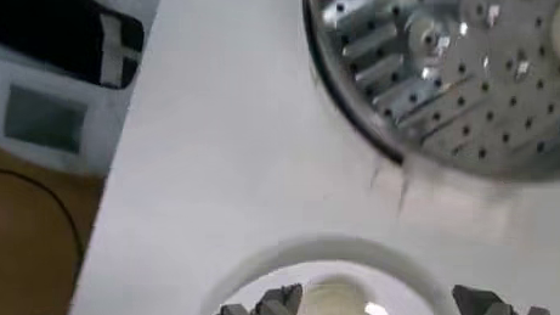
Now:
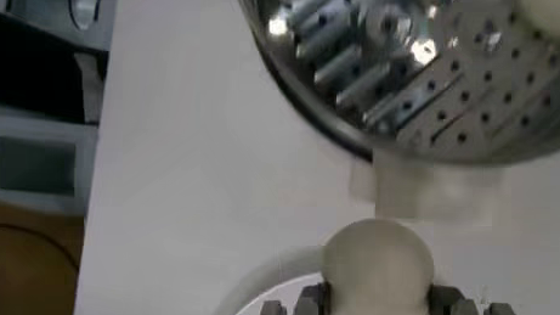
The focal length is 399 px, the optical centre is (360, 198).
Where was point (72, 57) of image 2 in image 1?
[98, 19]
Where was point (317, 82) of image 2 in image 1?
[358, 81]
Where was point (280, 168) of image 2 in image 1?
[299, 157]
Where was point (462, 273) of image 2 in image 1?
[456, 279]
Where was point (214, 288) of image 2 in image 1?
[221, 262]
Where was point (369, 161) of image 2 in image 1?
[398, 163]
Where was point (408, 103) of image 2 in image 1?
[438, 115]
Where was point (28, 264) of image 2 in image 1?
[18, 215]
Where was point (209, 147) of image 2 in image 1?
[235, 127]
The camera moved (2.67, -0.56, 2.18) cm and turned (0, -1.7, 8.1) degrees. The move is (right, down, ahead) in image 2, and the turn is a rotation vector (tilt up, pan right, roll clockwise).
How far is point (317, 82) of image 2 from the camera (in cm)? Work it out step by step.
In image 1: (358, 81)
Lens distortion: small
Corrected for the turn = (358, 81) rotated by (0, 1.7, -8.1) degrees = (353, 82)
Disparity in x = 353 − 317 = 36 px
Pixels from centre = 353 − 360 = -7 px
Depth = (focal length × move right − pixels from centre × move ahead) ÷ disparity = (399 × 2.67 − (-7) × 2.18) ÷ 36 = (1065.33 − (-15.26)) ÷ 36 = 1080.59 ÷ 36 = 30.0 cm
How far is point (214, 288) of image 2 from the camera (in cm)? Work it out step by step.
In image 1: (221, 262)
Lens distortion: small
Corrected for the turn = (221, 262) rotated by (0, 1.7, -8.1) degrees = (244, 279)
Disparity in x = 244 − 214 = 30 px
Pixels from centre = 244 − 360 = -116 px
Depth = (focal length × move right − pixels from centre × move ahead) ÷ disparity = (399 × 2.67 − (-116) × 2.18) ÷ 30 = (1065.33 − (-252.88)) ÷ 30 = 1318.21 ÷ 30 = 43.9 cm
